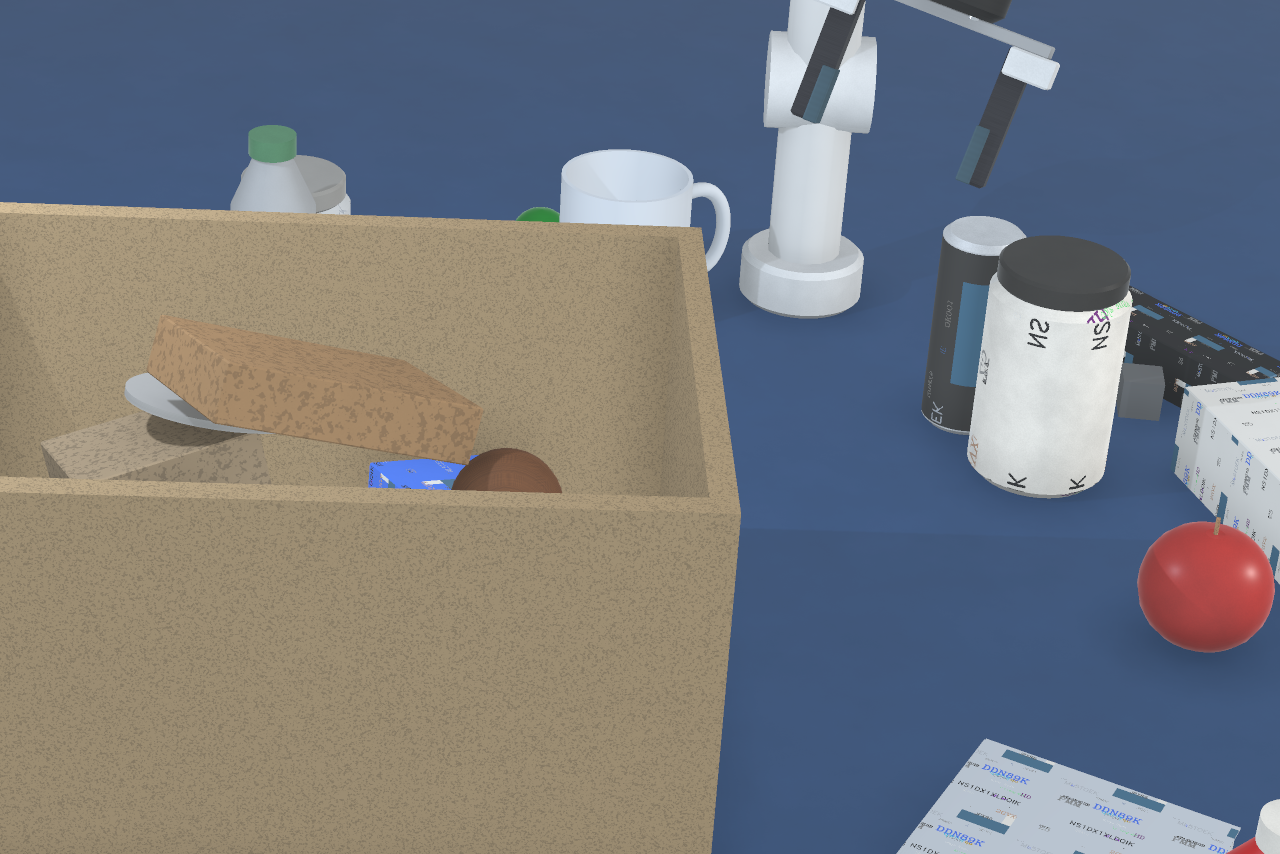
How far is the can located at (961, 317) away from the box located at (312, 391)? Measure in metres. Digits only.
0.54
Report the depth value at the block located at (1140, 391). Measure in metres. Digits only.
1.71
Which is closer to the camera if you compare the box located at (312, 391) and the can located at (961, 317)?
box
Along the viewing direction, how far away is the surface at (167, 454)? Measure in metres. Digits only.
1.28
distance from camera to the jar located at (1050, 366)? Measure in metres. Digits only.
1.57
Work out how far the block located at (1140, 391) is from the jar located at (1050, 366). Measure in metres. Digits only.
0.16
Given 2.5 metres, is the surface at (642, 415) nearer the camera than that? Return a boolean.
True
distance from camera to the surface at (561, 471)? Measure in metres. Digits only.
1.47
